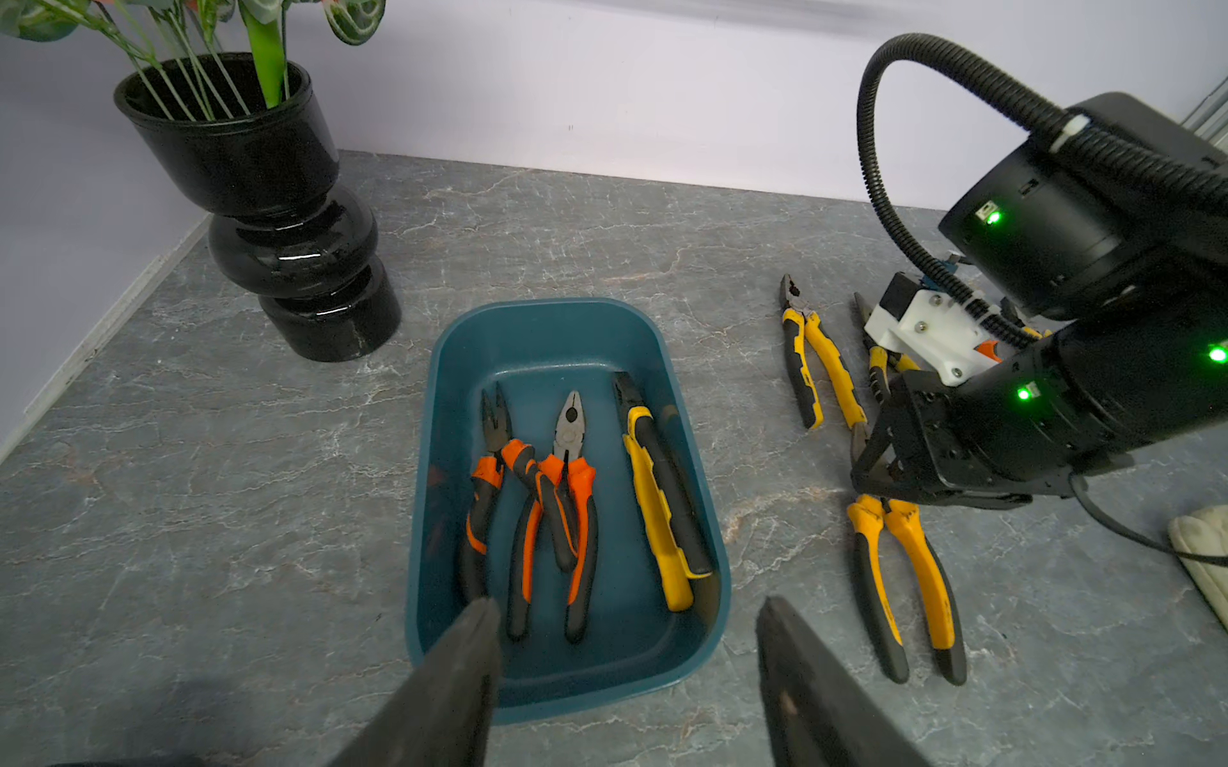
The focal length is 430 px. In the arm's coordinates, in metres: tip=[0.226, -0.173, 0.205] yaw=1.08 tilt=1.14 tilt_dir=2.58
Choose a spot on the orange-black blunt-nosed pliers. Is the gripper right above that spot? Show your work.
Orange-black blunt-nosed pliers: at (569, 470)
Spot straight below the gripper: (575, 692)
Gap right in the image ≈ -0.011 m
Gap up in the image ≈ 0.122 m
Image right, in the arm's axes = (cos(yaw), sin(yaw)) = (cos(1.08), sin(1.08)) = (0.471, 0.882)
Image up, in the arm's axes = (-sin(yaw), cos(yaw)) = (-0.882, 0.471)
Move = gap right · image right + gap up · image up = -0.011 · (0.471, 0.882) + 0.122 · (-0.882, 0.471) = (-0.113, 0.048) m
Goal = tip + move = (0.226, -0.173) + (-0.113, 0.048) = (0.113, -0.125) m
Length of the move = √((-0.113)² + 0.048²) = 0.123 m
Lined up (within 0.02 m)? 0.123 ≥ 0.02, so no
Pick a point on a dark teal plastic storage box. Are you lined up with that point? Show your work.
Dark teal plastic storage box: at (547, 347)
Spot straight below the gripper: (575, 692)
Gap right in the image ≈ -0.036 m
Gap up in the image ≈ 0.224 m
Image right, in the arm's axes = (cos(yaw), sin(yaw)) = (cos(1.08), sin(1.08)) = (0.471, 0.882)
Image up, in the arm's axes = (-sin(yaw), cos(yaw)) = (-0.882, 0.471)
Move = gap right · image right + gap up · image up = -0.036 · (0.471, 0.882) + 0.224 · (-0.882, 0.471) = (-0.215, 0.074) m
Goal = tip + move = (0.226, -0.173) + (-0.215, 0.074) = (0.011, -0.099) m
Length of the move = √((-0.215)² + 0.074²) = 0.227 m
Lined up (within 0.02 m)? 0.227 ≥ 0.02, so no
